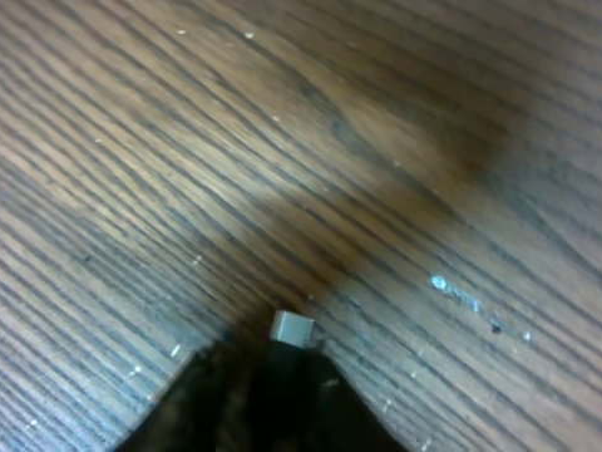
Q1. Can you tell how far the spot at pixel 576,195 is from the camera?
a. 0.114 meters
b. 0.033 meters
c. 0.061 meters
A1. a

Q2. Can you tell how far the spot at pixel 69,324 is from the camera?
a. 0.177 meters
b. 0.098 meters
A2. b

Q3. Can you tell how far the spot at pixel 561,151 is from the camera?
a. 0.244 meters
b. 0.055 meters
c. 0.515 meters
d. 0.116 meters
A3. d

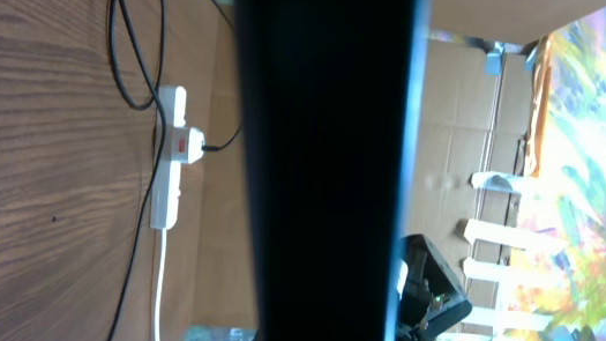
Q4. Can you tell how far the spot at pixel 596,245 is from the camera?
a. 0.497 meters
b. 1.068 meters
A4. b

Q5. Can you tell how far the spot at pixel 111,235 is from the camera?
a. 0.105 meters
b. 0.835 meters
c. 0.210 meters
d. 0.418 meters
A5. d

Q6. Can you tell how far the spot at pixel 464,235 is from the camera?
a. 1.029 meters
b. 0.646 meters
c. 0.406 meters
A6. a

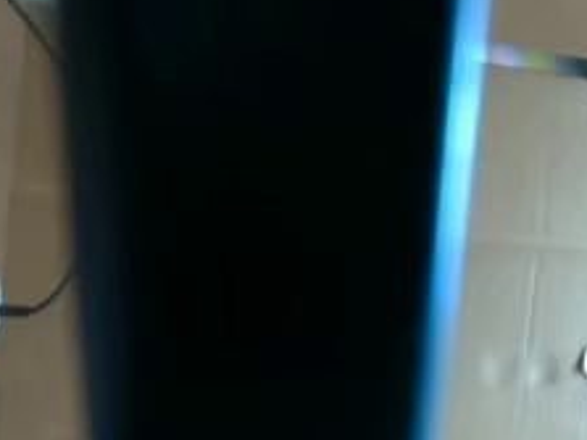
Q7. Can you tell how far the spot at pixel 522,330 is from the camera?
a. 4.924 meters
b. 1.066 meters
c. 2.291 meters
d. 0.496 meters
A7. b

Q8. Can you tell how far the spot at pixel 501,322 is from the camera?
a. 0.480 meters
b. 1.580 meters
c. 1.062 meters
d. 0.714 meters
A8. c

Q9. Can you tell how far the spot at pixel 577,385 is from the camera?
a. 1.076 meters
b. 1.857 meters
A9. a

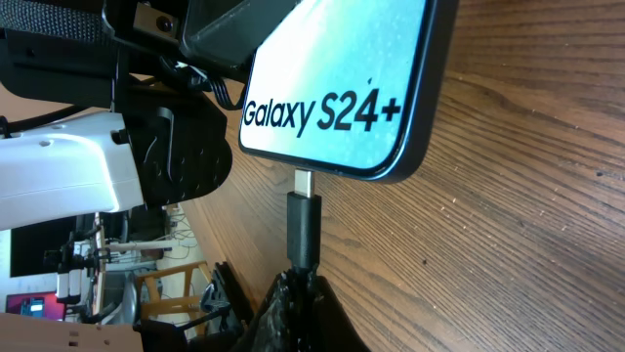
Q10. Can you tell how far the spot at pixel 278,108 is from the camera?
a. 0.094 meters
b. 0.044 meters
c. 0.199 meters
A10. a

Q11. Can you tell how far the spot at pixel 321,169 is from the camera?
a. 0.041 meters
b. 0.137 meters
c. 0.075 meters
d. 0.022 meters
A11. c

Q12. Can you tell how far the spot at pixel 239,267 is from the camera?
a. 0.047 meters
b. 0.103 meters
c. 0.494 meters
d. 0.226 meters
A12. c

